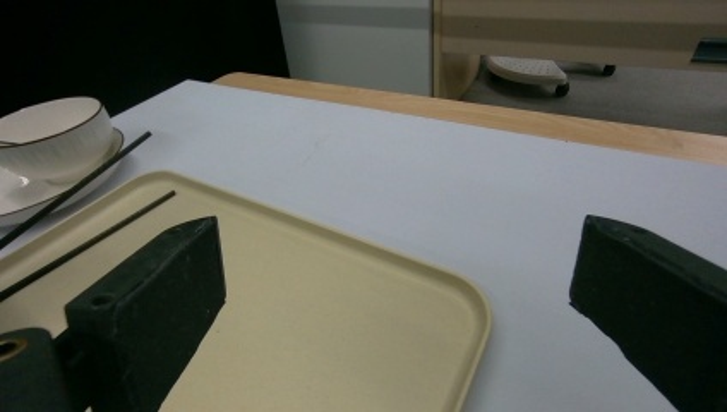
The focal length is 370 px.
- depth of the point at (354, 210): 32.9 centimeters
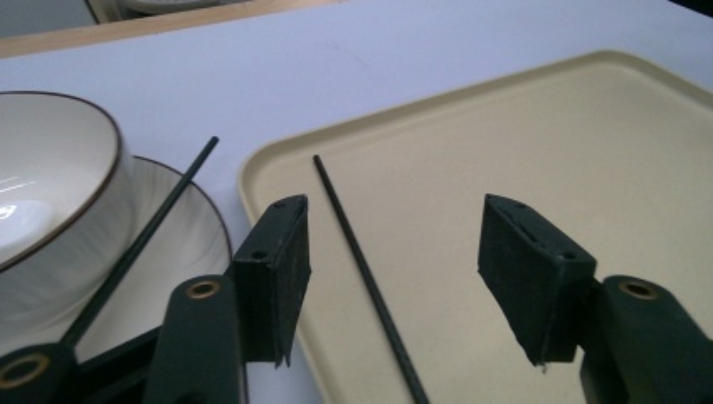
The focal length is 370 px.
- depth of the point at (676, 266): 20.0 centimeters
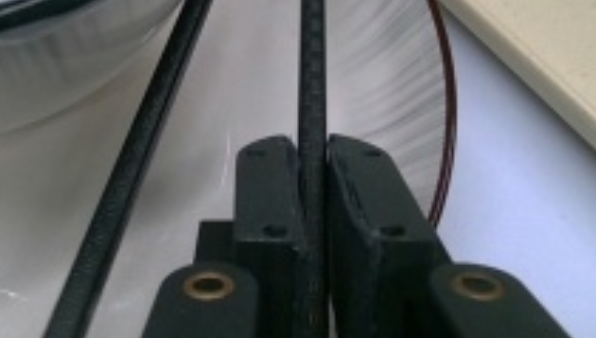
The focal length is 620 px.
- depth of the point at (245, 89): 14.9 centimeters
